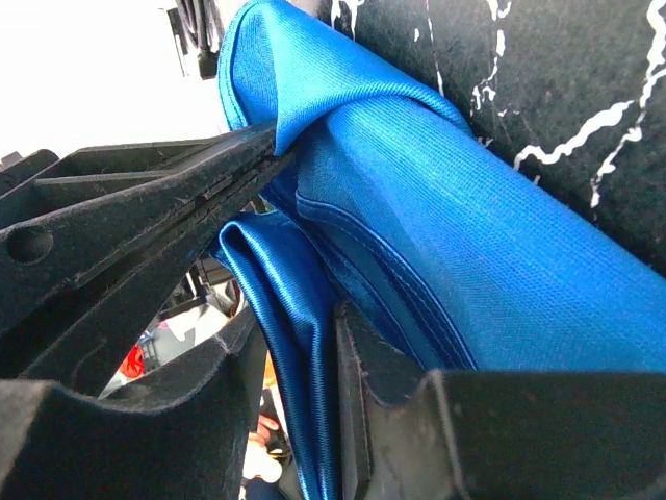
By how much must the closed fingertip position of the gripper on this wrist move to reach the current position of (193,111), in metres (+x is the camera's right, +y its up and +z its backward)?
(-0.182, 0.209, -0.470)

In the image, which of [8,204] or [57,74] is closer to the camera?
[8,204]

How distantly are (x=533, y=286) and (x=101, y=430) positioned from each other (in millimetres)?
66

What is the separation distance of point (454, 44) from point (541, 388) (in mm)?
77

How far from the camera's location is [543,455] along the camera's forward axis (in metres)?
0.030

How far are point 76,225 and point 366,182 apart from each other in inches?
2.85

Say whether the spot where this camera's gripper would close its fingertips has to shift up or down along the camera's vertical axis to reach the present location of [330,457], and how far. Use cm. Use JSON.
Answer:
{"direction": "down", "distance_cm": 3.4}

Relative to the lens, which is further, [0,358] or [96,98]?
[96,98]

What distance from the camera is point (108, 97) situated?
0.556 meters

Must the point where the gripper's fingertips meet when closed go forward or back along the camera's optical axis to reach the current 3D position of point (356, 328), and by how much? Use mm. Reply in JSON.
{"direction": "back", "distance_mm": 37}

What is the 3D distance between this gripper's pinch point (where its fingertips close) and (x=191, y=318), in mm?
606

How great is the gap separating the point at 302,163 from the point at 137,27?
482 mm

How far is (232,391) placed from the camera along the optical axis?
8.6 centimetres

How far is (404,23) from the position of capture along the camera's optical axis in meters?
0.104

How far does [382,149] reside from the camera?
10.1cm

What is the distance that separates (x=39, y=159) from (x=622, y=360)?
0.168 m

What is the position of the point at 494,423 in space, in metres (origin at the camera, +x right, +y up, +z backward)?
(0.011, -0.012, -0.032)

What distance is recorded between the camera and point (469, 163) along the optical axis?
8.5cm

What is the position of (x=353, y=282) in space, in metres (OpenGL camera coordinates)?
(0.006, -0.010, -0.144)

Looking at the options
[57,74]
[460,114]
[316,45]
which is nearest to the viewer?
[460,114]

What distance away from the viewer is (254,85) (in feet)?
0.496

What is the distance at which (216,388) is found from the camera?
0.076 metres

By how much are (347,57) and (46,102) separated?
0.559 metres

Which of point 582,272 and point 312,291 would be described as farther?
point 312,291

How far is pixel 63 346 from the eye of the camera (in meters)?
0.106

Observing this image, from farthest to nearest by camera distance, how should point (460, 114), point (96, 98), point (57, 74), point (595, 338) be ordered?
point (96, 98), point (57, 74), point (460, 114), point (595, 338)

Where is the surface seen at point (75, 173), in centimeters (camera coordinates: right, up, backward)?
(-8.9, 2.6, -15.2)
